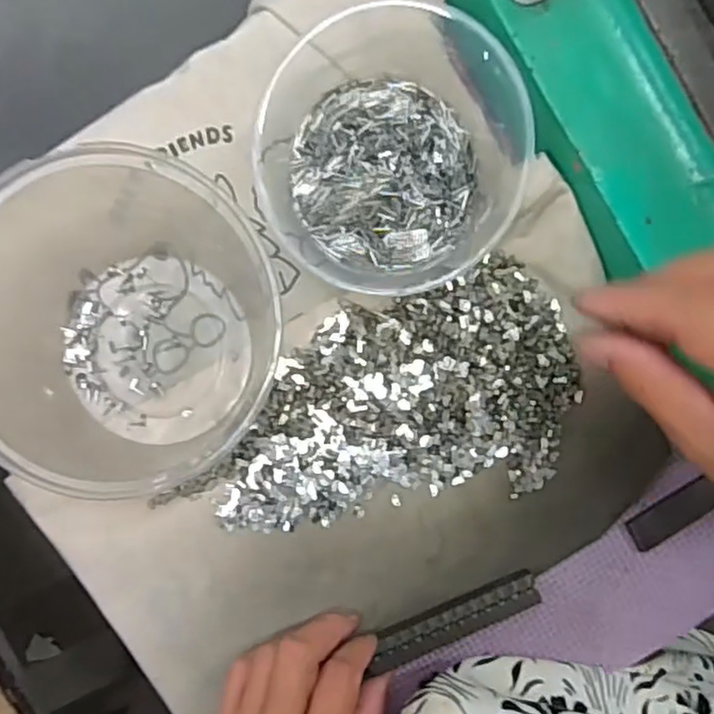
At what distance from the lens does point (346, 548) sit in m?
0.338

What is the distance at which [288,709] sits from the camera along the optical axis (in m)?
0.266

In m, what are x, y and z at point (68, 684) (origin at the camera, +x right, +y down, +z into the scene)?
(-0.492, 0.561, 1.026)

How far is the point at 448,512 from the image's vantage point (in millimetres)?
342

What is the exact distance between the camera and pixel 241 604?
0.333 metres

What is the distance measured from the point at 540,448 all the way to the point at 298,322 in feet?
0.467

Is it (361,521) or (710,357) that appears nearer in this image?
(710,357)

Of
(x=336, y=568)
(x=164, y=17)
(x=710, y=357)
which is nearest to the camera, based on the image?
(x=710, y=357)

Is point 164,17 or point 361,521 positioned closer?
point 361,521

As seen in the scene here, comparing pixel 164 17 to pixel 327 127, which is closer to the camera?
pixel 327 127

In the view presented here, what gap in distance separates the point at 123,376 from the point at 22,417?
0.055 m

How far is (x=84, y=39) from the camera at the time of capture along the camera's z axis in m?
0.545

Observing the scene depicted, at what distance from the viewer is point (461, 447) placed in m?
0.342

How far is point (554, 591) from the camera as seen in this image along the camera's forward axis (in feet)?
1.133

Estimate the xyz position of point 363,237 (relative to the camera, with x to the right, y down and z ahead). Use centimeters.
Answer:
(0.3, -5.3, 33.5)

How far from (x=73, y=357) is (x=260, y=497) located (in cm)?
12.3

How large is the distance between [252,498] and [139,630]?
3.79 inches

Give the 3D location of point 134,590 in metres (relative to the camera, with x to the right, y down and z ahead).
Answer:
(-0.120, 0.127, 0.334)

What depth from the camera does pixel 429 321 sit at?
34.9cm

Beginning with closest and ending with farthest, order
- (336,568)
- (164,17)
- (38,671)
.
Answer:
1. (336,568)
2. (164,17)
3. (38,671)

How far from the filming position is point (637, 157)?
12.54 inches

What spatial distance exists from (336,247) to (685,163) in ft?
0.517

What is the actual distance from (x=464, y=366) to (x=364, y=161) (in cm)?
11.1
